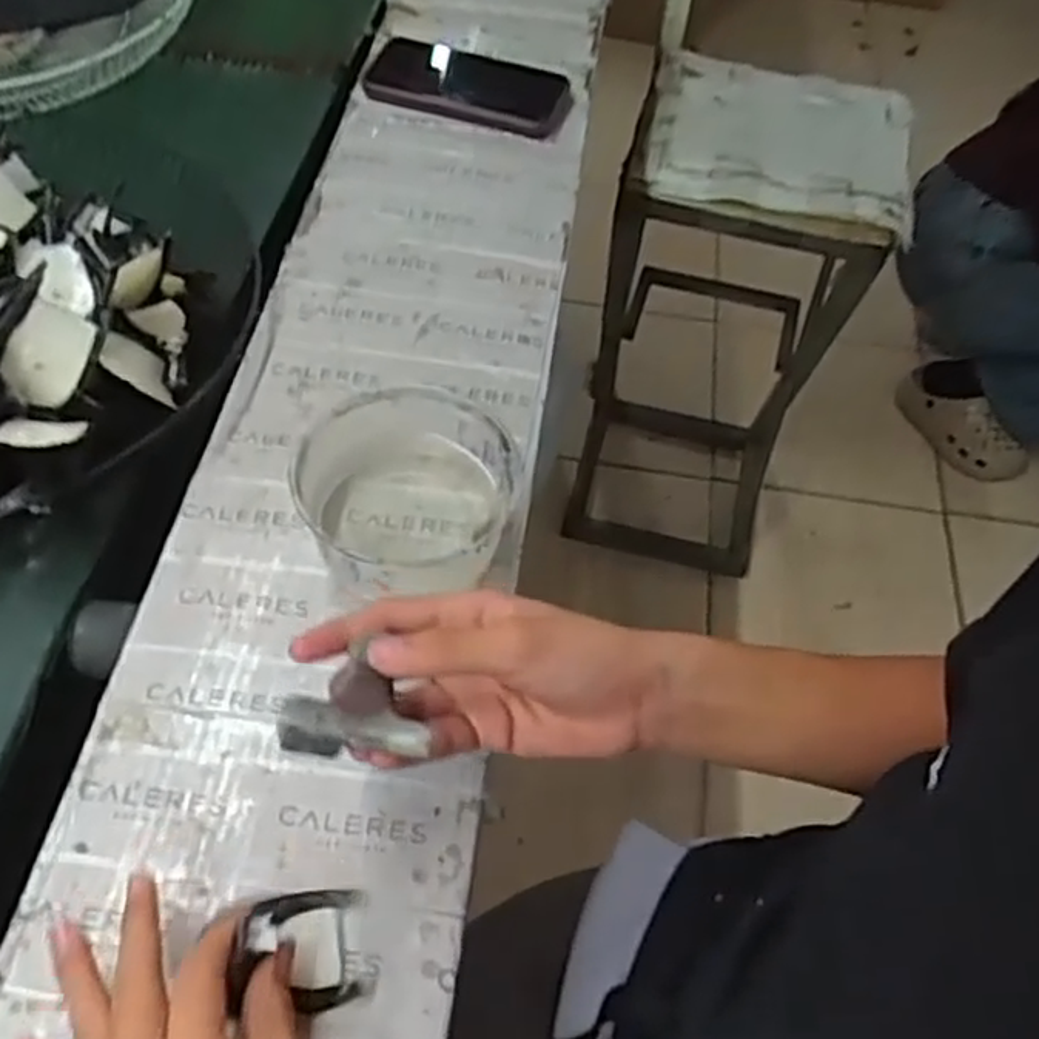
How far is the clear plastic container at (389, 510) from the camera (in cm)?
53.5
